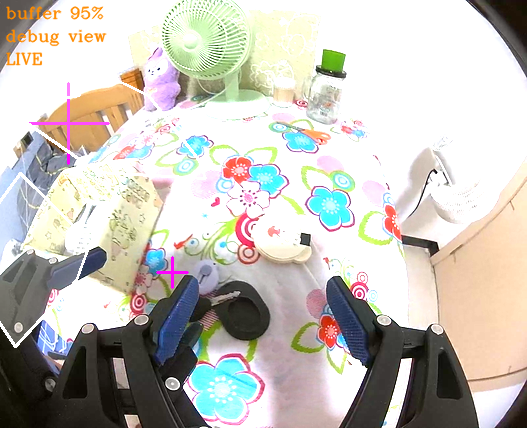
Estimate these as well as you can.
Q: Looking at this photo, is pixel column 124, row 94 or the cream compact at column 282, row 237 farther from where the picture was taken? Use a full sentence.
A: Given pixel column 124, row 94 and the cream compact at column 282, row 237, the farther one from the lens is pixel column 124, row 94.
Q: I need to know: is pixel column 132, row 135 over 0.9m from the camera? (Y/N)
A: N
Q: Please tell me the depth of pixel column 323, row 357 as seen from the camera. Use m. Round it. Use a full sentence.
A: From the lens, pixel column 323, row 357 is about 0.18m away.
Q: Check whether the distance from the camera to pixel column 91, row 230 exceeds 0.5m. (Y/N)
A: N
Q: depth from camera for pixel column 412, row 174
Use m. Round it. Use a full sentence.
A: The z-distance from the camera to pixel column 412, row 174 is 0.63m.
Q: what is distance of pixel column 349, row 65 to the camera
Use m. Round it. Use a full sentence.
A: Relative to the camera, pixel column 349, row 65 sits at a depth of 0.39m.
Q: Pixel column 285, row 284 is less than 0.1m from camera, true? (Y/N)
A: N
